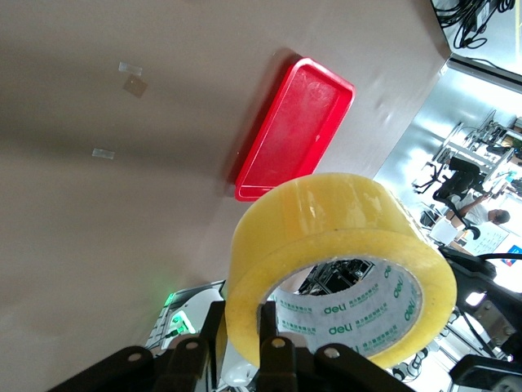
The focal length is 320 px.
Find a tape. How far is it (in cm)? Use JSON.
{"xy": [320, 218], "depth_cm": 13.1}
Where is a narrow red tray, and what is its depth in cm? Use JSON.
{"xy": [311, 105], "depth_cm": 72.9}
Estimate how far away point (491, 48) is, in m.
1.04
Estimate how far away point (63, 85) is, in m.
0.39
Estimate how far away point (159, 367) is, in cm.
11.2
